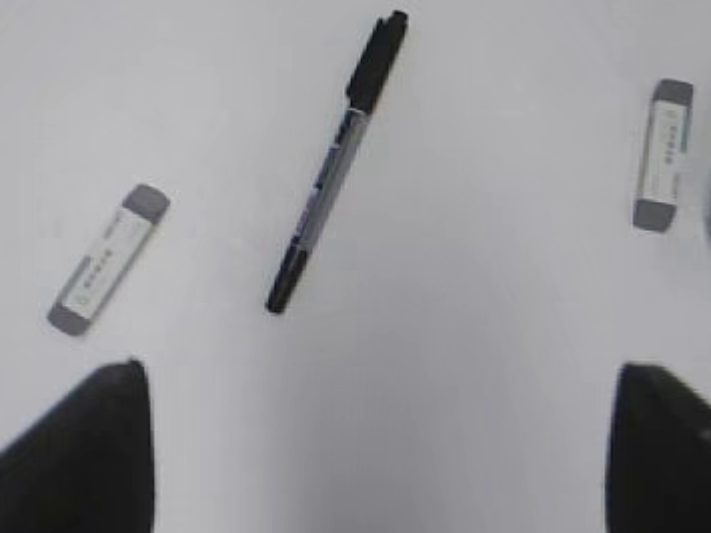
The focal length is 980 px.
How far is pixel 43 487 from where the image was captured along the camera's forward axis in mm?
90

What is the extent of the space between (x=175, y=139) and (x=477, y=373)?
0.16m

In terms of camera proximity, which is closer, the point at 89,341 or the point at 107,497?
the point at 107,497

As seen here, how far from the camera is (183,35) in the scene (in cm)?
41.4

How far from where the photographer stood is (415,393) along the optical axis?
407mm

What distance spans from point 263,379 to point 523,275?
0.381 ft

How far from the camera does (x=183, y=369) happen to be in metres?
0.40

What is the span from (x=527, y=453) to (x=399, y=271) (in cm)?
8.9

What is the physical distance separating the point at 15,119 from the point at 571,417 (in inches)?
10.22

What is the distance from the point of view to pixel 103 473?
0.10 metres

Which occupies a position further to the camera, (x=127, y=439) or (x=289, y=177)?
(x=289, y=177)

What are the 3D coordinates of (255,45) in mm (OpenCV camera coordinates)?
(-43, -95, 416)

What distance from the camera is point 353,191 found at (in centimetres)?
41.3

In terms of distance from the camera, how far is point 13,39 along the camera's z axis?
0.41 meters

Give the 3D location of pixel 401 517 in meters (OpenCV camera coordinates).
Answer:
(0.018, 0.098, 0.401)

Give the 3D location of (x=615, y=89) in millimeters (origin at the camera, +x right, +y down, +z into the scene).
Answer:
(114, -78, 426)

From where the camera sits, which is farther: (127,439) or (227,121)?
(227,121)

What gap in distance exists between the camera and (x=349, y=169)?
16.29 inches

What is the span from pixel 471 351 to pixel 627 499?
29.6 cm

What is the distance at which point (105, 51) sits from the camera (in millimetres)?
411

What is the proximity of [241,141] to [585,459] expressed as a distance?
192 millimetres
